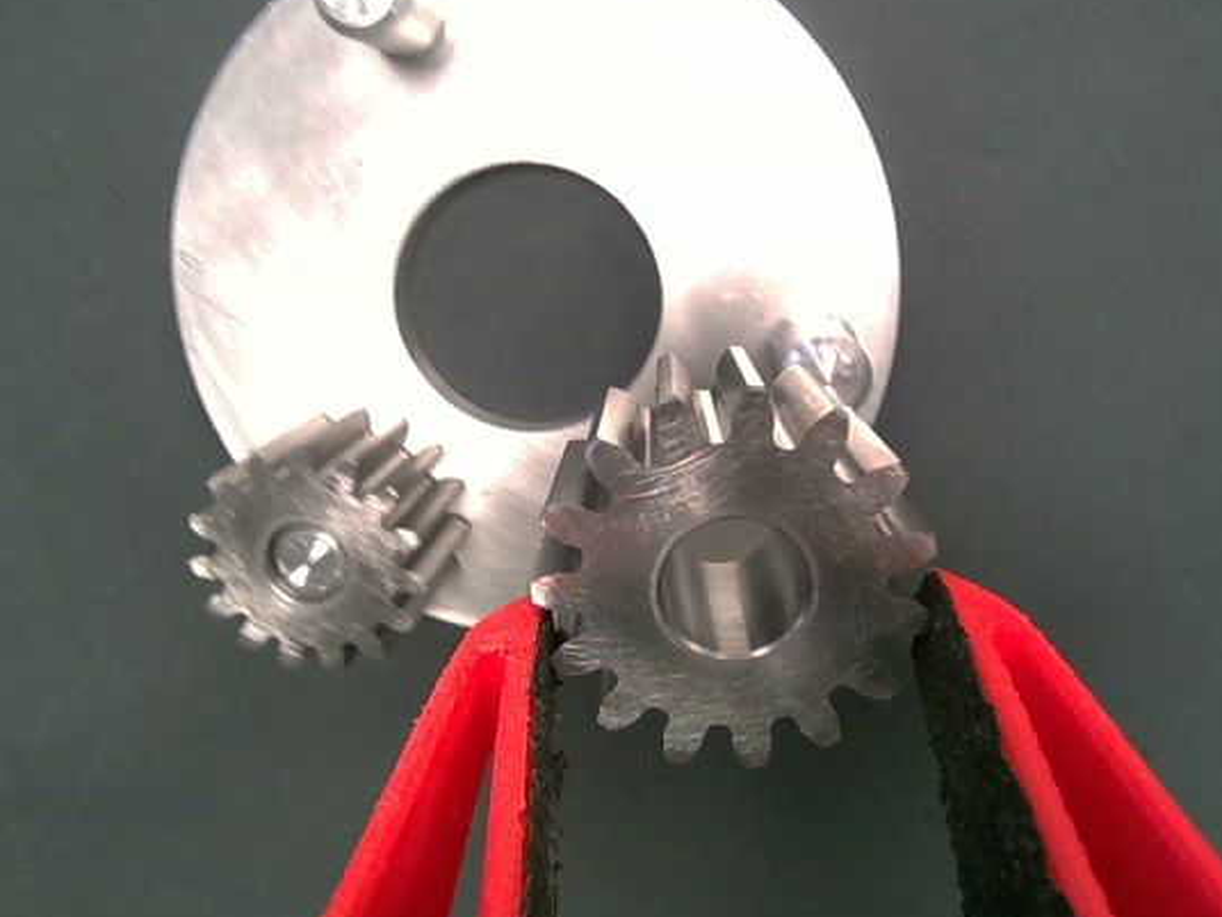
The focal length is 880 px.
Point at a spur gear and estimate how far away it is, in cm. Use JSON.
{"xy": [753, 550], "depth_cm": 10.1}
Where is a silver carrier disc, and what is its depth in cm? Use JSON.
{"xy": [605, 53], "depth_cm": 15.0}
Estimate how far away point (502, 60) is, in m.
0.151
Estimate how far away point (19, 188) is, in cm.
16.9
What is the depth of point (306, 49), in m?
0.152
